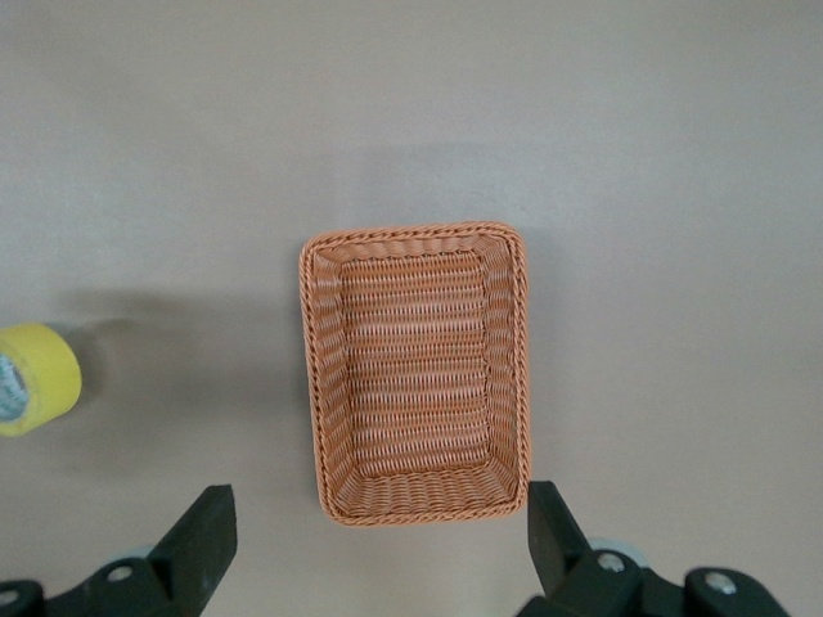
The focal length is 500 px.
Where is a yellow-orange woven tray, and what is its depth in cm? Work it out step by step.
Pixel: (416, 309)
Opposite edges: (410, 227), (428, 521)
Span in pixels = √((428 − 410)² + (521 − 227)²) = 295 px
Real span ≈ 34.1 cm
Distance = focal length × real span ÷ span in pixels = 500 × 34.1 ÷ 295 = 57.8 cm
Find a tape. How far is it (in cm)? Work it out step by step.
Pixel: (41, 382)
Opposite edges: (41, 324), (41, 424)
Span in pixels = 424 − 324 = 100 px
Real span ≈ 11.2 cm
Distance = focal length × real span ÷ span in pixels = 500 × 11.2 ÷ 100 = 56.0 cm
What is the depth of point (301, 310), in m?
0.597
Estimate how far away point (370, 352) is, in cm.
60.7
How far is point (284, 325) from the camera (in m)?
0.603
